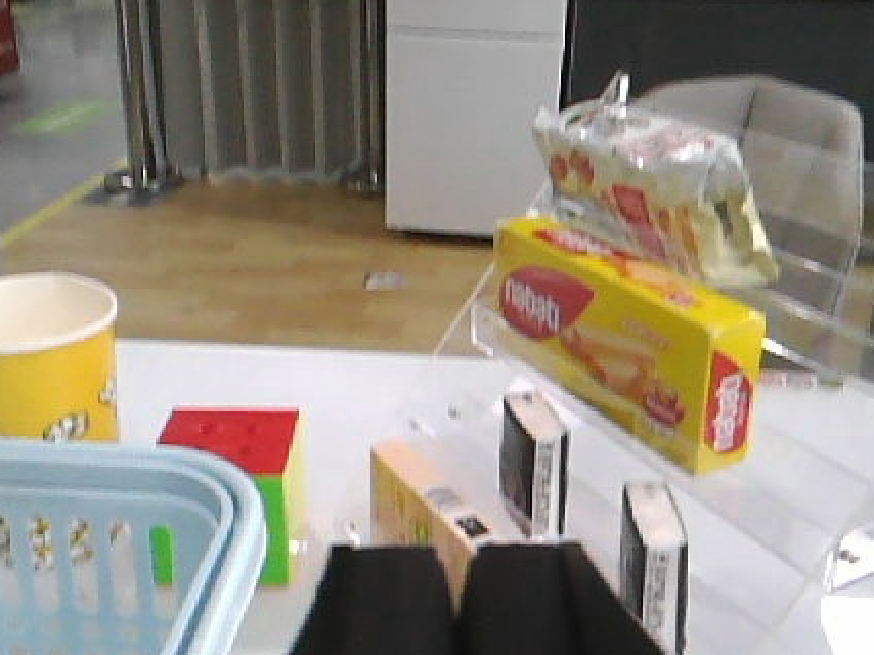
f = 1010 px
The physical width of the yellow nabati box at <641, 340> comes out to 9cm.
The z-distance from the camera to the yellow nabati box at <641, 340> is 54cm.
